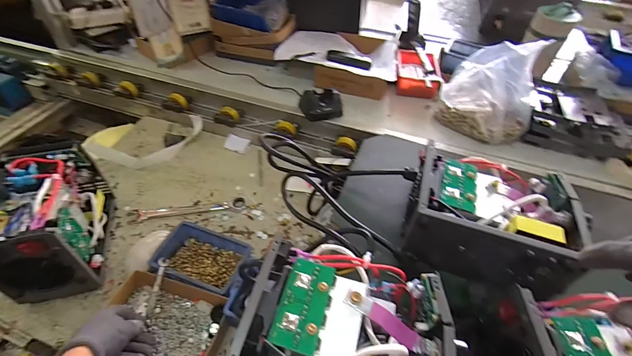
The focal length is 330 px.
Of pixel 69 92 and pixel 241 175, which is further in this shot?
pixel 69 92

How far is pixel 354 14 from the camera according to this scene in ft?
2.886

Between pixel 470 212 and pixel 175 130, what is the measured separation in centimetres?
68.4

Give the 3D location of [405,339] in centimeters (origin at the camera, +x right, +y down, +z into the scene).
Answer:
(9.4, 17.0, 34.4)

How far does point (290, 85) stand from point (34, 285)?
604mm

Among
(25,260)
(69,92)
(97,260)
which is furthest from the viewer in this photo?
(69,92)

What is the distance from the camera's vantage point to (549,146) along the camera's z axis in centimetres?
70.7

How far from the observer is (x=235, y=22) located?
79.4 cm

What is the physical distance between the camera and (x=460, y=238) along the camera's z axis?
0.427 metres

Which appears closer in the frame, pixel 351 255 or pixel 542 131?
pixel 351 255

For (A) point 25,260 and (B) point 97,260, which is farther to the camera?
(B) point 97,260

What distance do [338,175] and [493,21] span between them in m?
0.799

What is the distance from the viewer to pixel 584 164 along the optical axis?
694 millimetres

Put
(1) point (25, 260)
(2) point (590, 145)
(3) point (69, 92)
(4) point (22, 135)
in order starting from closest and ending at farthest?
(1) point (25, 260) < (2) point (590, 145) < (4) point (22, 135) < (3) point (69, 92)

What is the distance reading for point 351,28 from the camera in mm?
904

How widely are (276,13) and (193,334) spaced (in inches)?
29.44

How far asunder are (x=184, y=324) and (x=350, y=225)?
0.295 m

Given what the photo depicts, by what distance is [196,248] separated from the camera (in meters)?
0.585

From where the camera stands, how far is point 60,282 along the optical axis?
502 mm

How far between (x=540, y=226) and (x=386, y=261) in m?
0.203

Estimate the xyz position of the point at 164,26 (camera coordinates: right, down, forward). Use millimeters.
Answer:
(-337, -338, 728)

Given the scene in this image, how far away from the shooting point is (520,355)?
33.6 cm

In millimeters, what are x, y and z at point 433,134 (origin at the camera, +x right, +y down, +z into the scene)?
(258, -97, 720)
